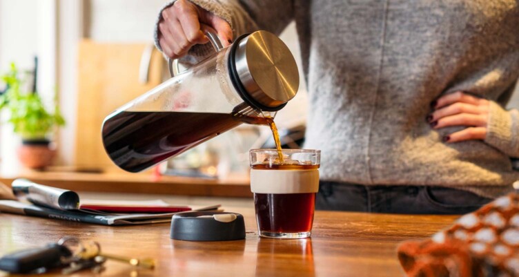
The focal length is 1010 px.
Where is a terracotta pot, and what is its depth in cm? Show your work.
Location: (36, 153)
Edge pixels: (18, 155), (55, 153)
Size in the image = sqrt((55 - 18)**2 + (155 - 153)**2) = 37 px
Real size ~ 11.1 cm
Depth = focal length * real size / size in the image = 1010 * 11.1 / 37 = 303.0 cm
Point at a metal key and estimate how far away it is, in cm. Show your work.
Location: (96, 253)
Edge pixels: (79, 249), (154, 265)
Size in the image = sqrt((154 - 79)**2 + (265 - 249)**2) = 77 px
Real size ~ 7.5 cm
Depth = focal length * real size / size in the image = 1010 * 7.5 / 77 = 98.4 cm
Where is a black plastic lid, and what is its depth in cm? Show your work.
Location: (208, 226)
Edge pixels: (171, 226), (244, 226)
Size in the image = 244 - 171 = 73 px
Real size ~ 8.6 cm
Depth = focal length * real size / size in the image = 1010 * 8.6 / 73 = 119.0 cm
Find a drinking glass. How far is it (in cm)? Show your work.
Location: (284, 191)
Edge pixels: (284, 149), (284, 237)
Size in the image = 237 - 149 = 88 px
Real size ~ 10.7 cm
Depth = focal length * real size / size in the image = 1010 * 10.7 / 88 = 122.8 cm
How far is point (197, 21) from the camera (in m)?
1.394
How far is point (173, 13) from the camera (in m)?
1.429
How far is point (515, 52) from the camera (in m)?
1.701
